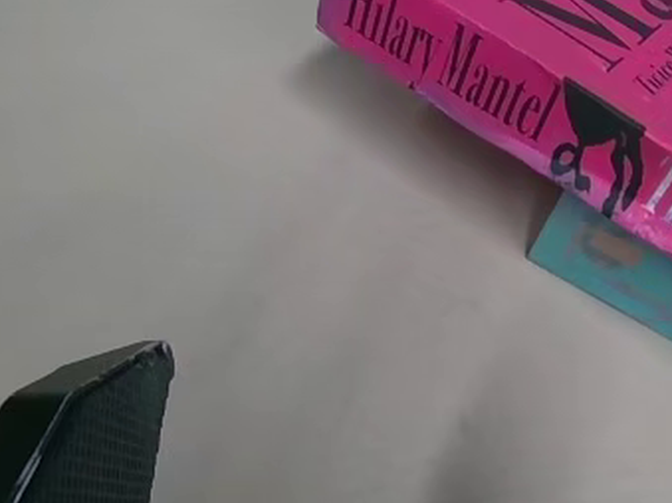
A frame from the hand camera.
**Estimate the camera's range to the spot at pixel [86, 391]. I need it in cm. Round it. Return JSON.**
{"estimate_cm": 8}

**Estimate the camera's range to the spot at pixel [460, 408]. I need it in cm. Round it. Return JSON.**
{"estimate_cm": 19}

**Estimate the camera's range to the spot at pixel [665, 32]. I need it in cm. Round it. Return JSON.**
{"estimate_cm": 22}

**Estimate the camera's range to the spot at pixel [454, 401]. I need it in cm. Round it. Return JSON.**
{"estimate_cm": 19}

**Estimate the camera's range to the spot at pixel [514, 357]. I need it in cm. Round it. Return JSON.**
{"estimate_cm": 20}

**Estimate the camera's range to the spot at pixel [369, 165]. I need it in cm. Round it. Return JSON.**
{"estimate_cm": 24}

